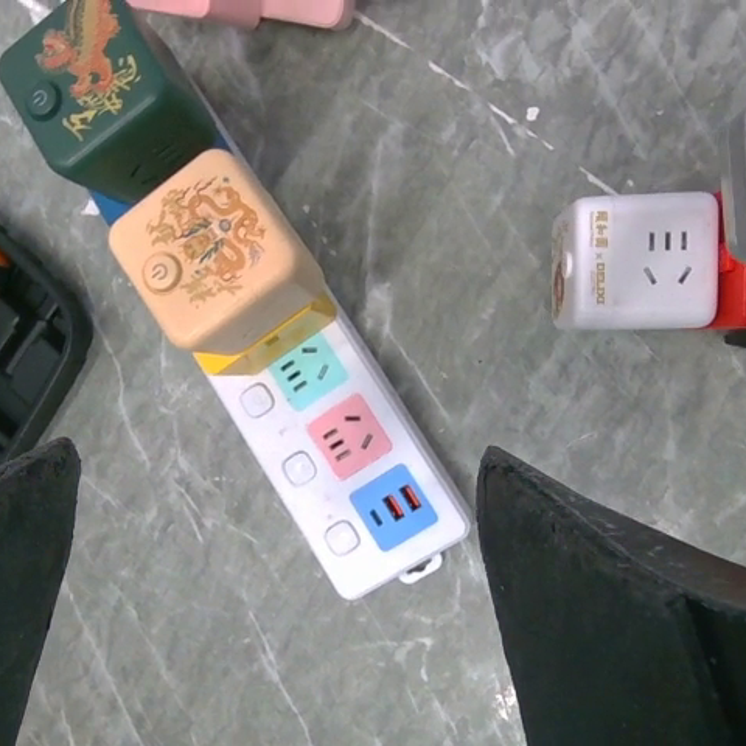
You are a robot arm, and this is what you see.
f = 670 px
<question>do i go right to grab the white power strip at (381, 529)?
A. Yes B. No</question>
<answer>A. Yes</answer>
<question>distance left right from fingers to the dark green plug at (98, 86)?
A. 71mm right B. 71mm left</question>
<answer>B. 71mm left</answer>
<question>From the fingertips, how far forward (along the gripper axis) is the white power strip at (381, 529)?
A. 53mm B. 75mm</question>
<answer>B. 75mm</answer>
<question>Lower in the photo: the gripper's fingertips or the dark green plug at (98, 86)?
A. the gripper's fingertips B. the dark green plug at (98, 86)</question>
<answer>A. the gripper's fingertips</answer>
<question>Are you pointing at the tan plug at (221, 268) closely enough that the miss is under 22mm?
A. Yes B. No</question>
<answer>B. No</answer>
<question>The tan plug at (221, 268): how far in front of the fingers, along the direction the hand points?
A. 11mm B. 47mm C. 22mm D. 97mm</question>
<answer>D. 97mm</answer>
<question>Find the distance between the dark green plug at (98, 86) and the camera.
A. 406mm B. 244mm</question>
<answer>B. 244mm</answer>
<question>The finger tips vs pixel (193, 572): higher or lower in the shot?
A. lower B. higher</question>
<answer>B. higher</answer>
